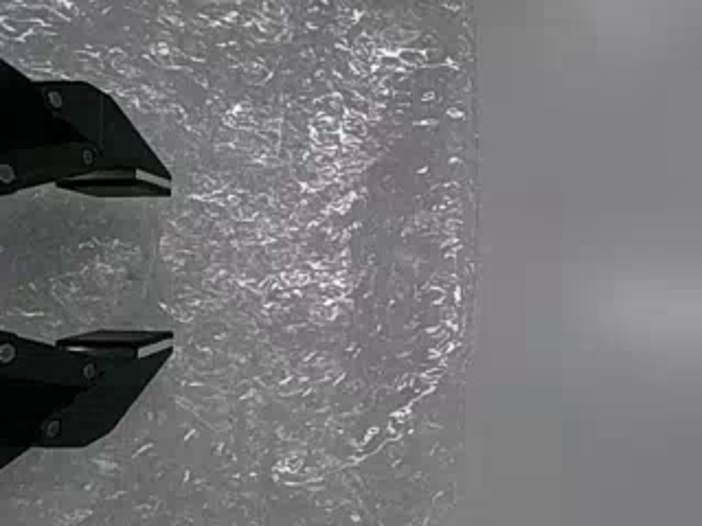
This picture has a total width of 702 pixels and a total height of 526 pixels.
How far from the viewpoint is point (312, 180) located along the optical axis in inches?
8.41

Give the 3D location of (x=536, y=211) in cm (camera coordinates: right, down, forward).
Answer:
(10.4, -2.9, 26.3)

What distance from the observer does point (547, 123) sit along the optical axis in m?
0.282

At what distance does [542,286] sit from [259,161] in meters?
0.161

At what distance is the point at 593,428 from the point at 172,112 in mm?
254

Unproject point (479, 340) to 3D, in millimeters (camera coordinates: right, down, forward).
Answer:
(63, 38, 232)

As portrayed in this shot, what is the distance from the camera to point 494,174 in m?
0.259

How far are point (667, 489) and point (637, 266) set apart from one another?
0.410 feet

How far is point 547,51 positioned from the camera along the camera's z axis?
29.6 centimetres

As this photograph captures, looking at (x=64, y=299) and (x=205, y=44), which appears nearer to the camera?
(x=64, y=299)

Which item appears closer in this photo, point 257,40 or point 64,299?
point 64,299

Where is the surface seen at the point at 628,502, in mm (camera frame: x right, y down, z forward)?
(144, 125, 241)

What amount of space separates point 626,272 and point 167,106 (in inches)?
10.30

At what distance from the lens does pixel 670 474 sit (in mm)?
254

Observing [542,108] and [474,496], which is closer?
[474,496]

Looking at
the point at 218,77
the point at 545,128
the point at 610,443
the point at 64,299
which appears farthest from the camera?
the point at 545,128

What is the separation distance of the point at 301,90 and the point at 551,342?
0.179 metres

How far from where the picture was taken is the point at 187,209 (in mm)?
195

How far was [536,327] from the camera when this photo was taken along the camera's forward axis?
246mm

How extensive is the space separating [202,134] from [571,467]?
0.774 ft

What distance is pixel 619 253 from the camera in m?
0.278

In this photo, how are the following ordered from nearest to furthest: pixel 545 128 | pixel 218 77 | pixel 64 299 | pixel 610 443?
pixel 64 299
pixel 218 77
pixel 610 443
pixel 545 128

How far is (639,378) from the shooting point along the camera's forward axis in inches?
10.31
